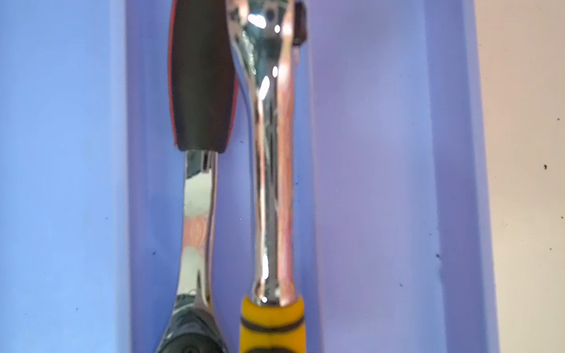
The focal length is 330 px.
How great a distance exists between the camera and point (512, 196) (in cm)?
27.1

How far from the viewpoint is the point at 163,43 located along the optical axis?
0.118 m

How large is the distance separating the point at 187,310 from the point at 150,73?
0.077m

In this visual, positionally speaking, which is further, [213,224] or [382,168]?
[382,168]

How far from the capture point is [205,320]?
102mm

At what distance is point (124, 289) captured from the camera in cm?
9.3

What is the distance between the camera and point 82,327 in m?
0.135

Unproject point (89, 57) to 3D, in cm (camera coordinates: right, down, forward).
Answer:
(-8.8, -5.0, 14.6)

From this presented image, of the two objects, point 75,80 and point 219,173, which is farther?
point 75,80

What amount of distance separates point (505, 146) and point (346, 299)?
22.6cm

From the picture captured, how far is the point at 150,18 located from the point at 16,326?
0.427ft

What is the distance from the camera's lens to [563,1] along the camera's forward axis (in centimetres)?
29.8

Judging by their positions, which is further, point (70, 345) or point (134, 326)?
point (70, 345)

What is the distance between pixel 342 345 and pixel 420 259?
1.76 inches

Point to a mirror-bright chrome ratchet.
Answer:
[268,150]

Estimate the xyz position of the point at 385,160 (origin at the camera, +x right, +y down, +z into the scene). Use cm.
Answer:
(4.1, -0.6, 13.3)

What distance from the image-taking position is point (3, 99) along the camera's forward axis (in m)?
0.138

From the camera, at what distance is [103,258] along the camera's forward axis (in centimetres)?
14.0
